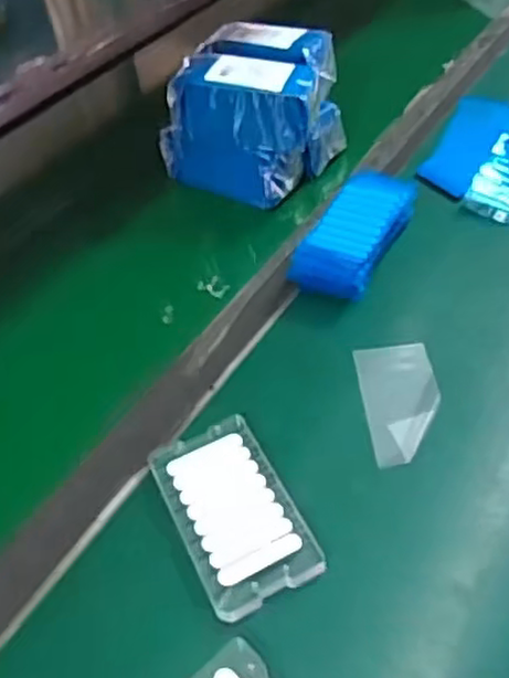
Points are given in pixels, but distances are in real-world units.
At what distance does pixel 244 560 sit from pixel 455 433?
0.176 m

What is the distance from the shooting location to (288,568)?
447 millimetres

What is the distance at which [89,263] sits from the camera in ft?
2.201

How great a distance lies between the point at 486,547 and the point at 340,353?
0.179 metres

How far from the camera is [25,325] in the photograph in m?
0.625

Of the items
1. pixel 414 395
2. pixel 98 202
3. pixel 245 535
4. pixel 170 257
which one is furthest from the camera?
pixel 98 202

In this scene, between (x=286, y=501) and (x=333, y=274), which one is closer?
(x=286, y=501)

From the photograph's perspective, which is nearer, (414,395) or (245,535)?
(245,535)

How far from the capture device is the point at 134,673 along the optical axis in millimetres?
430

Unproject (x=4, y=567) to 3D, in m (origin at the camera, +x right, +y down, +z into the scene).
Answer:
(-0.151, 0.137, 0.484)

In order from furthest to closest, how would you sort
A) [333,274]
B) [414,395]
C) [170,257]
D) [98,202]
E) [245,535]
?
[98,202]
[170,257]
[333,274]
[414,395]
[245,535]

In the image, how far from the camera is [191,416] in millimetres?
536

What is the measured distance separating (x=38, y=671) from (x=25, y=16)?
253.9 cm

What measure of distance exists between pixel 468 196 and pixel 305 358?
234mm

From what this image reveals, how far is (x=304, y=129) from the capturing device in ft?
2.118

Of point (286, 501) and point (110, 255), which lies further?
point (110, 255)

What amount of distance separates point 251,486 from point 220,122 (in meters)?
0.339

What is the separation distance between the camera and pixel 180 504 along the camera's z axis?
48.4cm

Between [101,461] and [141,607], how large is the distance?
0.373 ft

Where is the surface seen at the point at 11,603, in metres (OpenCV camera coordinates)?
(-0.140, 0.152, 0.465)

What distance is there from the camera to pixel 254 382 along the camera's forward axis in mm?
560

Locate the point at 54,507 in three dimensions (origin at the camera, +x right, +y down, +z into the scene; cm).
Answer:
(-12.9, 10.8, 51.1)

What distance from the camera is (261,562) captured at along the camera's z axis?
449mm
